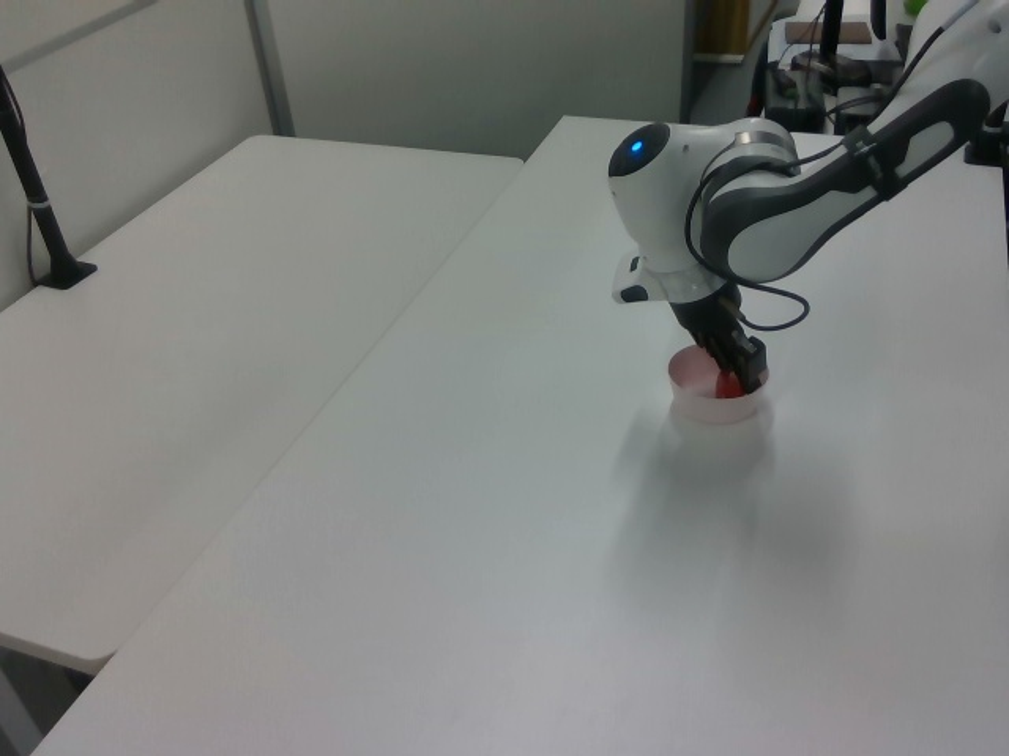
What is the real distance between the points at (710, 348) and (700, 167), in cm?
27.2
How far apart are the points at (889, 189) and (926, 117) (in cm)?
6.6
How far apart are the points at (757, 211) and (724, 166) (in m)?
0.079
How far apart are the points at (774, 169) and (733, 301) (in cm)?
19.8
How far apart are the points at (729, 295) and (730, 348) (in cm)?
7.3
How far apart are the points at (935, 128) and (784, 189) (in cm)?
12.7
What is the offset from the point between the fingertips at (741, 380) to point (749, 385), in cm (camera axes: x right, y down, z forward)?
-0.1, 0.5, -4.1
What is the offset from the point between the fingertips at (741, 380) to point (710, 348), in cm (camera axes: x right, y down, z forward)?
-4.3, -3.7, -2.4
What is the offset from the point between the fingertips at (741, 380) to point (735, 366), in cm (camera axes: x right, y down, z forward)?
-2.2, -1.6, -6.1
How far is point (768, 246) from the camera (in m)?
0.844
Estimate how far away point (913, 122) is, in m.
0.787
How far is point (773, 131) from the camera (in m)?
0.915
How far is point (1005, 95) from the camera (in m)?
0.798
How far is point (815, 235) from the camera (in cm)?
84.5
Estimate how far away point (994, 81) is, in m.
0.783
